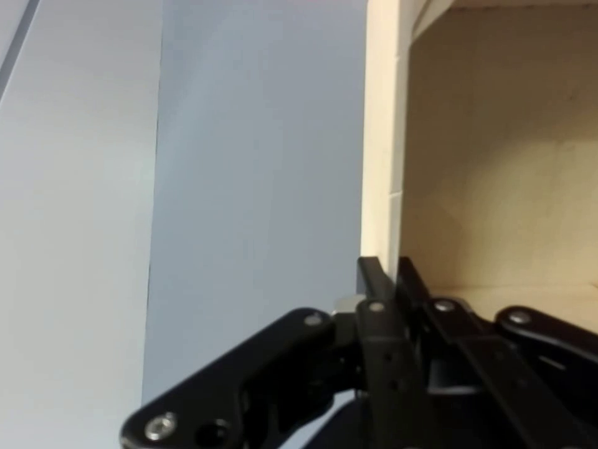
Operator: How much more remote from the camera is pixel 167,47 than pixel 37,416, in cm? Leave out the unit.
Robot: 85
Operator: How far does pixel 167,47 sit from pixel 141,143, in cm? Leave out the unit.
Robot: 52
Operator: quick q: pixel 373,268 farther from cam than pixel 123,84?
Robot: Nope
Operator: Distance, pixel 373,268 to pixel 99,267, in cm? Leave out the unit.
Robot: 138
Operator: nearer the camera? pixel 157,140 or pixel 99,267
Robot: pixel 99,267
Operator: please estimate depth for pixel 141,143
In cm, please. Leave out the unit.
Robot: 171
